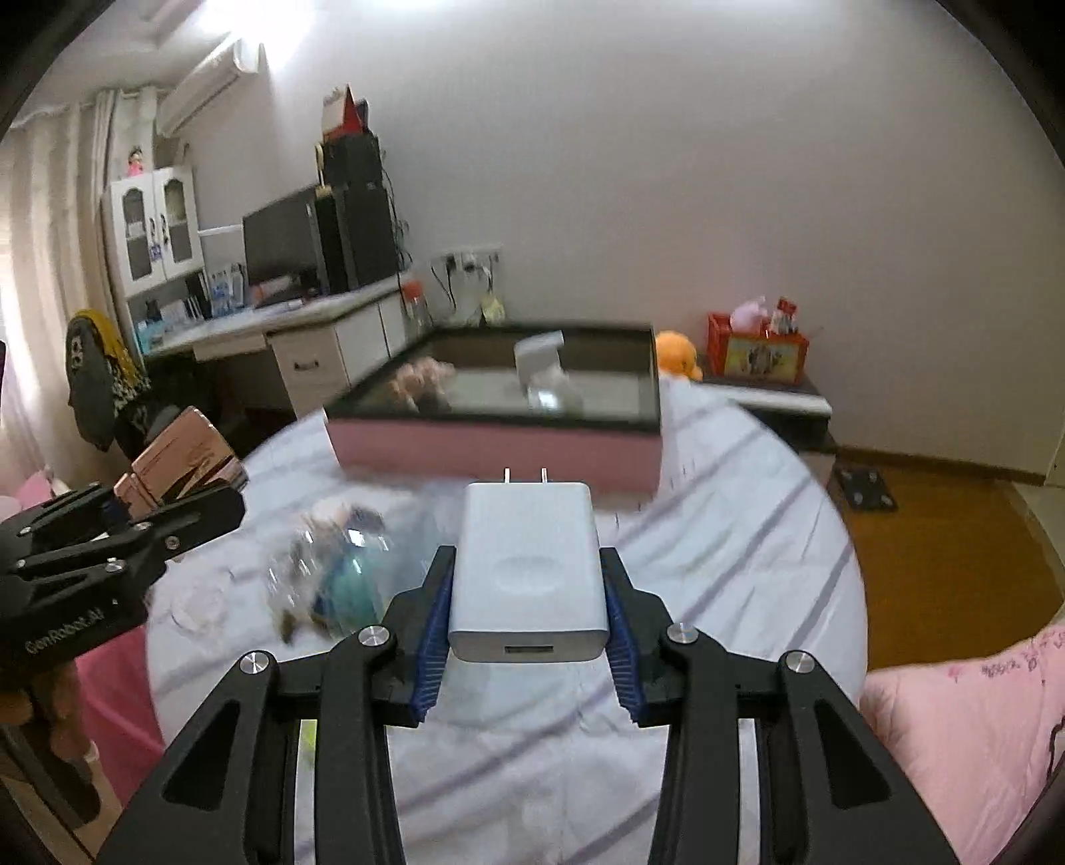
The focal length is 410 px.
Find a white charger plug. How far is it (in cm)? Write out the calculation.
Position in the image: (526, 573)
Opposite edges: (454, 572), (601, 572)
Span in pixels = 601 - 454 = 147 px
Actual span: about 3.6 cm
Distance from the camera = focal length * actual span / span in pixels = 410 * 3.6 / 147 = 10.0 cm
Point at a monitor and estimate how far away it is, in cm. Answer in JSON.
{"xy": [285, 247], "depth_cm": 132.9}
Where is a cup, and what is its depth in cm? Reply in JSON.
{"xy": [179, 460], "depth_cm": 11.6}
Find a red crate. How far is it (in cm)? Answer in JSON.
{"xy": [756, 350], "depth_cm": 109.7}
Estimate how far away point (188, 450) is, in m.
0.119
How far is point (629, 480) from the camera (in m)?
0.282
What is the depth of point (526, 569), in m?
0.098
